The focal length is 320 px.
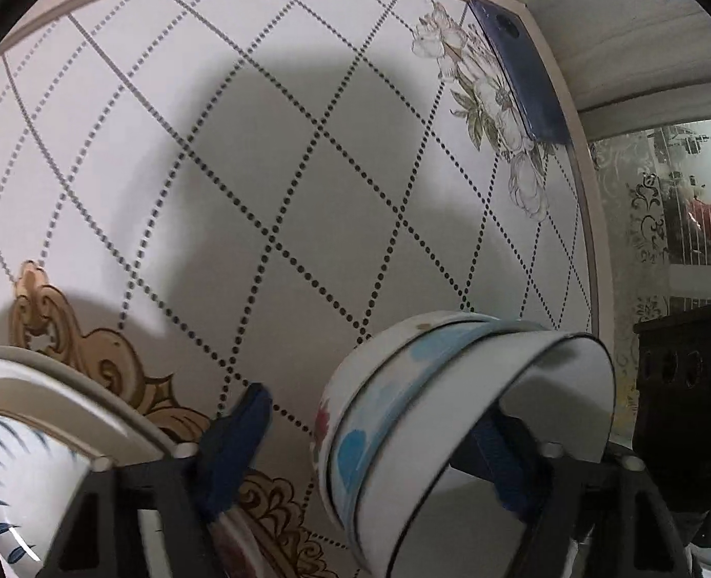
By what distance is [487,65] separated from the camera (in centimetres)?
19.2

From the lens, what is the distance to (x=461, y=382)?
0.071 meters

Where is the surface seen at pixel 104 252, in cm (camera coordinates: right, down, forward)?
(-11.5, -1.8, 10.9)

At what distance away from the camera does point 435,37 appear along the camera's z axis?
0.173 metres

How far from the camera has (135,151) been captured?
0.367ft

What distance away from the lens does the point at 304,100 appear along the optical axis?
0.466 feet

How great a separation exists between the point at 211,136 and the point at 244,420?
12.5 centimetres

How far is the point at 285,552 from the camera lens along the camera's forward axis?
0.463 feet

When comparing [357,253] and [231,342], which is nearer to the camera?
[231,342]

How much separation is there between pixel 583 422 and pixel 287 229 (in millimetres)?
160

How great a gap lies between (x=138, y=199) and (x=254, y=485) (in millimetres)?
154

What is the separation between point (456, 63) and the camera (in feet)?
0.589

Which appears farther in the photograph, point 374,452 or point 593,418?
point 593,418

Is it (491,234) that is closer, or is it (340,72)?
(340,72)

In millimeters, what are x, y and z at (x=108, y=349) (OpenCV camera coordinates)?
(-115, 26, 111)

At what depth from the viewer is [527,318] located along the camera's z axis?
20.5 cm

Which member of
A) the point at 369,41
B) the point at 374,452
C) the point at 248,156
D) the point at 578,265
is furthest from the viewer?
the point at 578,265

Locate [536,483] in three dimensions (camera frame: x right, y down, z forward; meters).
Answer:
(0.047, 0.050, 0.060)

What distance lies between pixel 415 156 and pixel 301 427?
6.28 inches

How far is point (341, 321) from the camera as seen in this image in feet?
0.501

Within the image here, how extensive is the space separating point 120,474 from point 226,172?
0.417 feet

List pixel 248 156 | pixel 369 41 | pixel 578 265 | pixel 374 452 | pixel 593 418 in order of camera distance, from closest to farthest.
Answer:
pixel 374 452, pixel 593 418, pixel 248 156, pixel 369 41, pixel 578 265

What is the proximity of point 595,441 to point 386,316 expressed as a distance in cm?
12.3
